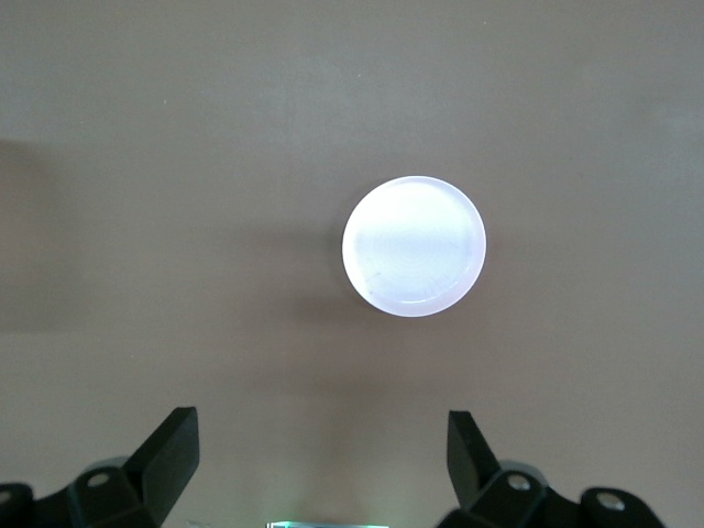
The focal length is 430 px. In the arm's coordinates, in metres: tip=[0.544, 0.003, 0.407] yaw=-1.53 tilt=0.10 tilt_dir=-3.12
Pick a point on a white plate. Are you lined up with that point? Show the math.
White plate: at (414, 246)
Where the gripper would land: (343, 247)
Offset right in the image ≈ 0.092 m
Offset up in the image ≈ -0.003 m
Image right, in the arm's axes = (cos(yaw), sin(yaw)) = (cos(-1.53), sin(-1.53)) = (0.041, -0.999)
Image up, in the arm's axes = (-sin(yaw), cos(yaw)) = (0.999, 0.041)
Move = offset right × image right + offset up × image up = 0.092 × (0.041, -0.999) + (-0.003) × (0.999, 0.041) = (0.001, -0.092) m
New position = tip + move = (0.544, 0.003) + (0.001, -0.092) = (0.545, -0.089) m
Distance to move = √(0.001² + (-0.092)²) = 0.092 m
Lined up (within 0.02 m)? 0.092 ≥ 0.02, so no
